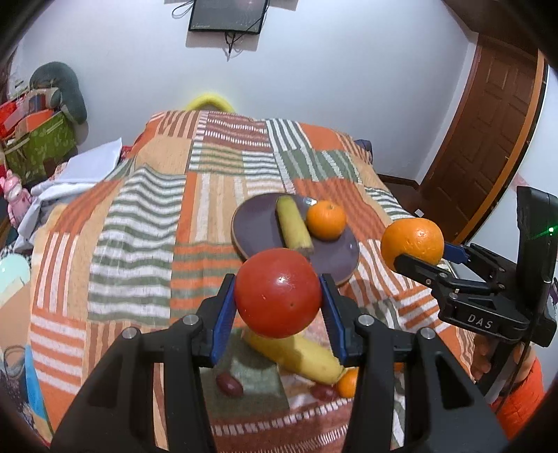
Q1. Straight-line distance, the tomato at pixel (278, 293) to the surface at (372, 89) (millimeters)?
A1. About 1664mm.

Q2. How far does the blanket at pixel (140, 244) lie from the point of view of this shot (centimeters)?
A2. Maybe 24.1cm.

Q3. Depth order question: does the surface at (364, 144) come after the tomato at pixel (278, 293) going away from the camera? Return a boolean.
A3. true

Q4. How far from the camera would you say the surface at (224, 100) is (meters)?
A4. 1.116m, roughly.

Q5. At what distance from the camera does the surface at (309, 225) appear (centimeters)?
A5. The depth is 32.6cm.

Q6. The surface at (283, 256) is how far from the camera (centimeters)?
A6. I'd estimate 10.8cm.

